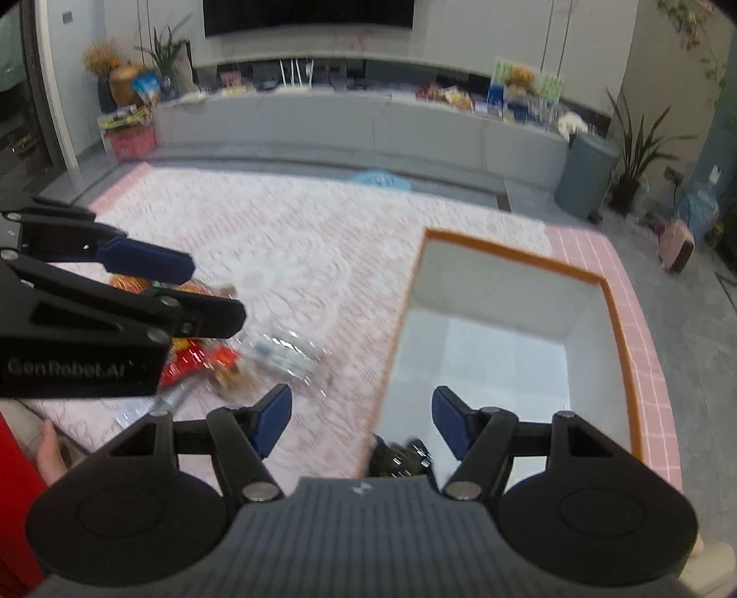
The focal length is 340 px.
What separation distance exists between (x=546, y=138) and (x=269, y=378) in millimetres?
1641

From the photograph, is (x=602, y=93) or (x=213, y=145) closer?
(x=602, y=93)

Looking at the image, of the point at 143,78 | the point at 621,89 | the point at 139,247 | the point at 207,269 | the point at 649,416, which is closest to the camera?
the point at 139,247

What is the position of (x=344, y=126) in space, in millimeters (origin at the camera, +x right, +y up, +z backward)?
(-107, 935, -1564)

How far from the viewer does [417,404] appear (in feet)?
1.093

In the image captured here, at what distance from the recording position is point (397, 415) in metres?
0.324

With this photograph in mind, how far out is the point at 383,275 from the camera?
451 mm

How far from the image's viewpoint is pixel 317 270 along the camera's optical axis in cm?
45.1

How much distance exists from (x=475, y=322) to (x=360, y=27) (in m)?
1.742

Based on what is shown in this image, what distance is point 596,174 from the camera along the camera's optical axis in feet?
3.930

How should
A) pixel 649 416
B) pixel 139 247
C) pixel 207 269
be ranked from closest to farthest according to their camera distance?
1. pixel 139 247
2. pixel 649 416
3. pixel 207 269

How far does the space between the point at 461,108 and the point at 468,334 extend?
1.472 meters

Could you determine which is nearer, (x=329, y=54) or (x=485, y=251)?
(x=485, y=251)

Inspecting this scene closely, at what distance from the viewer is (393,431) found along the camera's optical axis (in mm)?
313

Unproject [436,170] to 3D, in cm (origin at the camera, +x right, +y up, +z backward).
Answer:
(34.4, 69.1, -156.1)

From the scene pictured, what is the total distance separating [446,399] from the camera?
0.373ft

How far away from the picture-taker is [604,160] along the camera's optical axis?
3.711ft

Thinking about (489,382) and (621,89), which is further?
(621,89)

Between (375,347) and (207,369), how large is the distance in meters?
0.182

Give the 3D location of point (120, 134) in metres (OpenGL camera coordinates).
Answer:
(-1.563, 1.139, -1.572)

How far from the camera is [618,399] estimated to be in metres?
0.229

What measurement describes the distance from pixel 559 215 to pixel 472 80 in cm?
85.5

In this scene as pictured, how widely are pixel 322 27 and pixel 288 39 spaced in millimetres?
212
